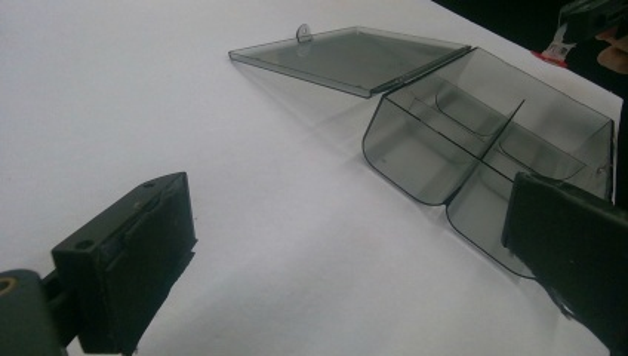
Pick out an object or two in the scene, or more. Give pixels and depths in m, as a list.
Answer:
- box (415, 141): 0.180 m

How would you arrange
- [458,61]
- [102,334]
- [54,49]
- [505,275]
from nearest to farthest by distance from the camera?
1. [102,334]
2. [505,275]
3. [54,49]
4. [458,61]

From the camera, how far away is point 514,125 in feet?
0.960

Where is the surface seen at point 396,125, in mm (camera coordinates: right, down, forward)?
(46, -29, 179)

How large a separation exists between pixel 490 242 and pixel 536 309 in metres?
0.037

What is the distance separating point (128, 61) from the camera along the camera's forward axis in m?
0.213

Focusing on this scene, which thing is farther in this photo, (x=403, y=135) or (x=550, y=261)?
(x=403, y=135)

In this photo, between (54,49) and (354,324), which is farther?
(54,49)

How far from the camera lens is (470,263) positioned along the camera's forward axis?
16.9 centimetres

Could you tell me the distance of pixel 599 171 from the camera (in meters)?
0.203

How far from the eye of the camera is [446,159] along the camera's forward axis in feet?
0.590

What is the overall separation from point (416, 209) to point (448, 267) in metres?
0.037

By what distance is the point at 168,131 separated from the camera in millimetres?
177

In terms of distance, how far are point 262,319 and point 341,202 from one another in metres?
0.075

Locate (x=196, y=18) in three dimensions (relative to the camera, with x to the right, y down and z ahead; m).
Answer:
(-0.105, -0.142, 0.283)

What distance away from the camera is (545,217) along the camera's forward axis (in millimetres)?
72

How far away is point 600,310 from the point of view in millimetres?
61

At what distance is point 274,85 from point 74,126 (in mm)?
128
